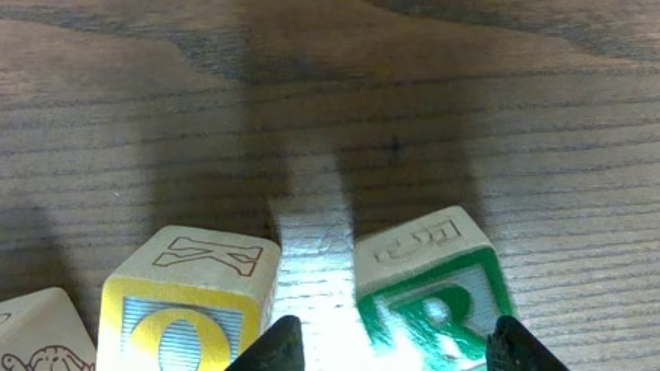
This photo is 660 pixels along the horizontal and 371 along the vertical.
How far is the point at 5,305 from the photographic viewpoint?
128 millimetres

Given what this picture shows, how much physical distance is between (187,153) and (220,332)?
45 mm

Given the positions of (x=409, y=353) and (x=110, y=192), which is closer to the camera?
(x=409, y=353)

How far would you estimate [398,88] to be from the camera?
11.7 cm

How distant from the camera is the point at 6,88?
4.74 inches

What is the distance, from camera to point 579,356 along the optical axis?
13.3cm

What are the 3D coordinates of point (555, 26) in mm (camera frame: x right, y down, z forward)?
(54, -39, 111)

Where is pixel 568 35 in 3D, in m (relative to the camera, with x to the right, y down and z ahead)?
(0.058, -0.037, 0.112)

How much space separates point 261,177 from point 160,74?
3.3cm

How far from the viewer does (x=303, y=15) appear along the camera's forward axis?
0.11 m

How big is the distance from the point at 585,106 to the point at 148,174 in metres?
0.11

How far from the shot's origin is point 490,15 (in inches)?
4.39

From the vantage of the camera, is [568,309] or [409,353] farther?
[568,309]

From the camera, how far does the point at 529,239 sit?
12.5cm

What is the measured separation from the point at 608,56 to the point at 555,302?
0.219 feet

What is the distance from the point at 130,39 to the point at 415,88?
66mm

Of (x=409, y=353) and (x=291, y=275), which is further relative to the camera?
(x=291, y=275)

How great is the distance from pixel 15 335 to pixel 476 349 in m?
0.10

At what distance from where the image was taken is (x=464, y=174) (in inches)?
4.77

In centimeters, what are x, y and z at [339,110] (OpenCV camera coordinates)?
(0.3, -1.8, 11.8)

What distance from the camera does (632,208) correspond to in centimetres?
12.2
